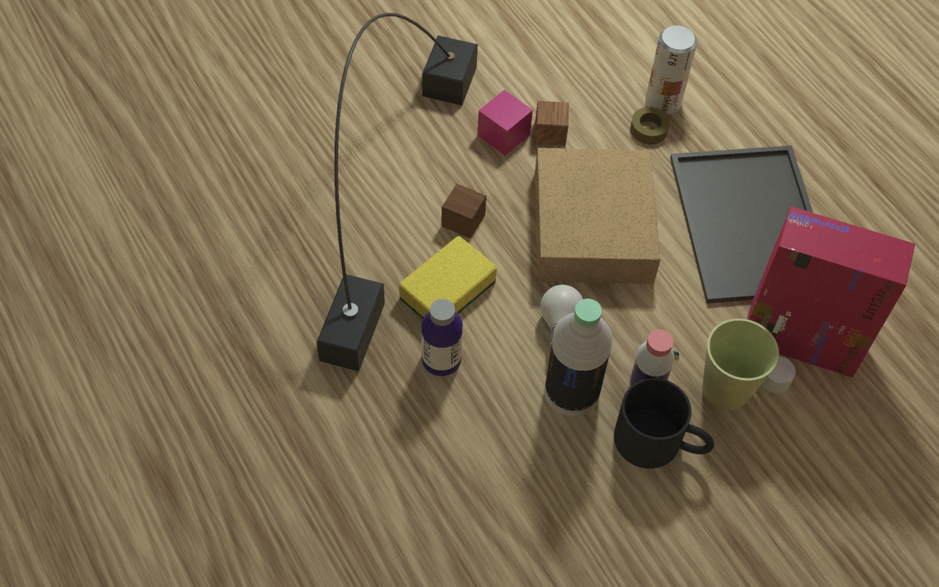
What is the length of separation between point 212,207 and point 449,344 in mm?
421

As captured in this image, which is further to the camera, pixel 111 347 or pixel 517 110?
pixel 517 110

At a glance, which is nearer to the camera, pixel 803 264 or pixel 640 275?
pixel 803 264

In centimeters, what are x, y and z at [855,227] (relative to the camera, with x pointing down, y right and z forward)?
(-7.7, 44.8, 145.8)

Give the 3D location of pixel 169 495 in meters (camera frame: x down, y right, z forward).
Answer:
(0.239, -0.354, 1.482)

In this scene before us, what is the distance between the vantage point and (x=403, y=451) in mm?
1522

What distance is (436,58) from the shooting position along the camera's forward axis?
180.4cm

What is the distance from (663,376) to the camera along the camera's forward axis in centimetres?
151.3

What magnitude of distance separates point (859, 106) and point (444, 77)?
0.614 meters

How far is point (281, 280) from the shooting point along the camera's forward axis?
1652mm

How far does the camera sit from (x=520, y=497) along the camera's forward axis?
4.899 feet

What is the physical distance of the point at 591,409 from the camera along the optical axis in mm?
1559

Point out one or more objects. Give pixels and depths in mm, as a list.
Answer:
- box [596, 216]: 1651 mm
- mug [656, 418]: 1551 mm

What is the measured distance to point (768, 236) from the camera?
5.606 ft

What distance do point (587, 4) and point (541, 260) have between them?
52.7cm

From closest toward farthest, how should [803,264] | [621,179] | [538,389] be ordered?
[803,264], [538,389], [621,179]

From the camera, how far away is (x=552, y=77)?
1.860 meters

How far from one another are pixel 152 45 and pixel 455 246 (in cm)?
59.7
